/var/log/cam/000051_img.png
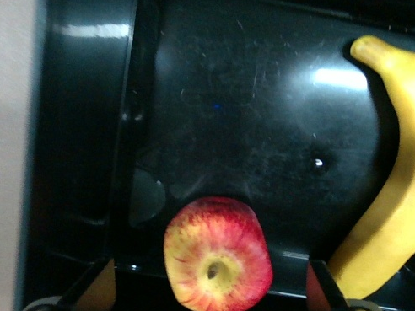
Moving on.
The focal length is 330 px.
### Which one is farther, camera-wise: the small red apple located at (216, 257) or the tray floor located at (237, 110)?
tray floor

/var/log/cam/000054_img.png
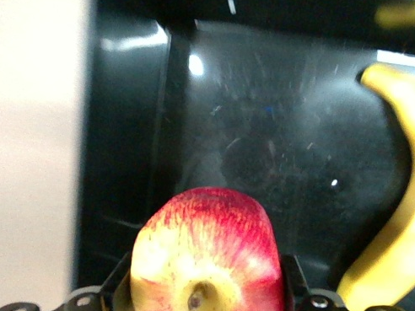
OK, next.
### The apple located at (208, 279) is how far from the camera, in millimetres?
125

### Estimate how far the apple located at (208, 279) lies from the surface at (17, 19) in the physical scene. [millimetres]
289

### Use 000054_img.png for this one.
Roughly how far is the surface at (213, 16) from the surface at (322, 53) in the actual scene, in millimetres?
87

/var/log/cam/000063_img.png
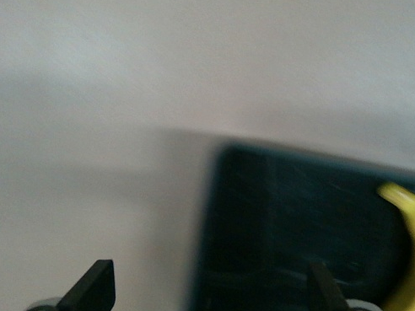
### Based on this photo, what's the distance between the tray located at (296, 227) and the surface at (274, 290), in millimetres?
72

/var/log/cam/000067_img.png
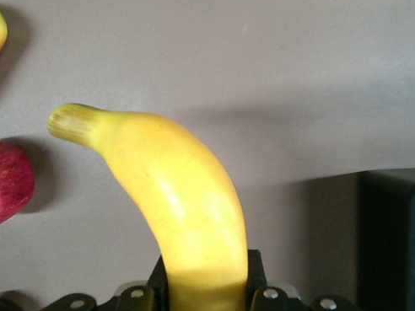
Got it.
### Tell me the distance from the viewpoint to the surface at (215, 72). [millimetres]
292

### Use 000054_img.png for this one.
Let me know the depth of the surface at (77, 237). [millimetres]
198

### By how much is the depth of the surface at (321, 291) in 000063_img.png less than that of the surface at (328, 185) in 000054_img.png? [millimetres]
136

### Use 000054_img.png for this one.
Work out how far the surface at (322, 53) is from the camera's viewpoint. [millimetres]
243

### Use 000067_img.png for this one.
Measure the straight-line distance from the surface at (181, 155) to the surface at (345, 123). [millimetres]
214

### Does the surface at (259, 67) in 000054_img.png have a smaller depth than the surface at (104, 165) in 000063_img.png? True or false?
True.

